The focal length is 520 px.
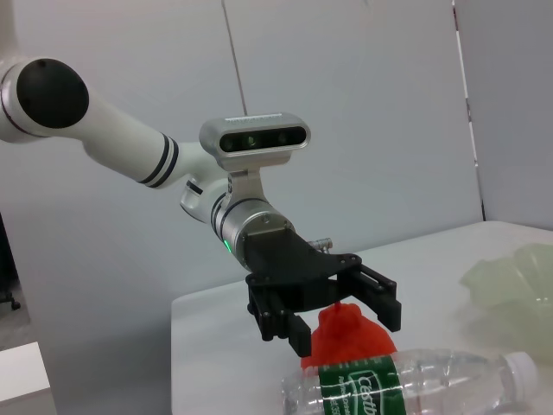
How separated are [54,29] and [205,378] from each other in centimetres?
57.0

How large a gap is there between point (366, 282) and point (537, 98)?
0.58 meters

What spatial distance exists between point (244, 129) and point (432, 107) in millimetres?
606

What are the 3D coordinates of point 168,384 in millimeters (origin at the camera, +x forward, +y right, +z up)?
(887, -193, -296)

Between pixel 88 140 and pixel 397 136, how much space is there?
1.943 feet

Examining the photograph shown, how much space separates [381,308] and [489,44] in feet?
2.18

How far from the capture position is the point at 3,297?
9.635 ft

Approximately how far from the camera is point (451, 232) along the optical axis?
37.48 inches

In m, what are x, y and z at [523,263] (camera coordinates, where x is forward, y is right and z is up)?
(0.559, 0.255, -0.058)

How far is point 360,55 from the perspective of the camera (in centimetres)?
91.0

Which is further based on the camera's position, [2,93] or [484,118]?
[484,118]

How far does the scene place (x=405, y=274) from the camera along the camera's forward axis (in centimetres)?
76.3

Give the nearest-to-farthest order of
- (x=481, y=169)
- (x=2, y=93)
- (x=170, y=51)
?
(x=2, y=93) → (x=170, y=51) → (x=481, y=169)

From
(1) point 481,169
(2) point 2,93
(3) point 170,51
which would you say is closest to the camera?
(2) point 2,93

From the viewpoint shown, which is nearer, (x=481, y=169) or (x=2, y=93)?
(x=2, y=93)

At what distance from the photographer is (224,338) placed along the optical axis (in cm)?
65.1

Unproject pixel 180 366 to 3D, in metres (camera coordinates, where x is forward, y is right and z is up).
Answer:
(0.592, -0.115, -0.177)

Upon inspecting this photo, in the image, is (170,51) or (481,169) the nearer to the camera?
(170,51)

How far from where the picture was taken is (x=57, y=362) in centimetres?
84.9

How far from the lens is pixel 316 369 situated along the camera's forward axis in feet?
1.25

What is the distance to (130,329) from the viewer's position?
87.1 cm

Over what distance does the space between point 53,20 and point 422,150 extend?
25.41 inches

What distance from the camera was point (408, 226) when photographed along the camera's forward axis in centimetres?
97.0
